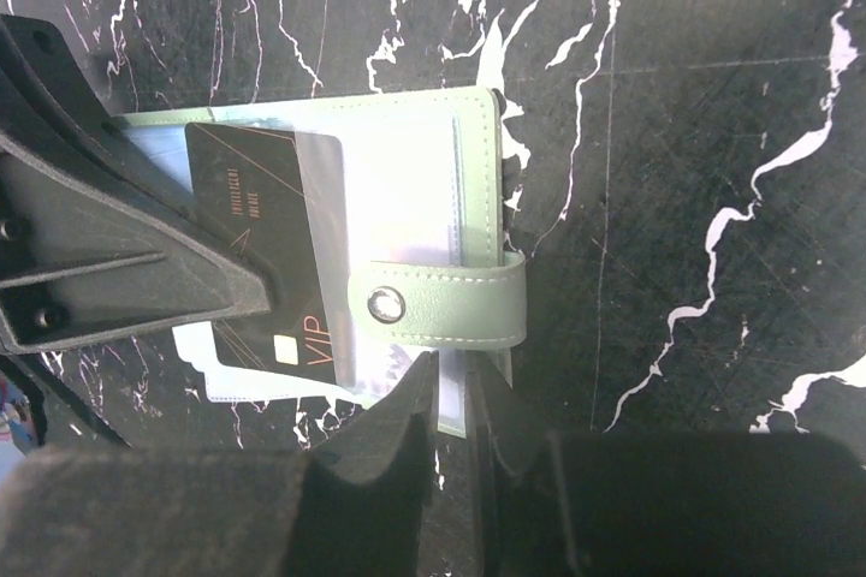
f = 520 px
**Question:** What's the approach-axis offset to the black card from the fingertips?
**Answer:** 0.055 m

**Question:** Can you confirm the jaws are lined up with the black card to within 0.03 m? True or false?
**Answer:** false

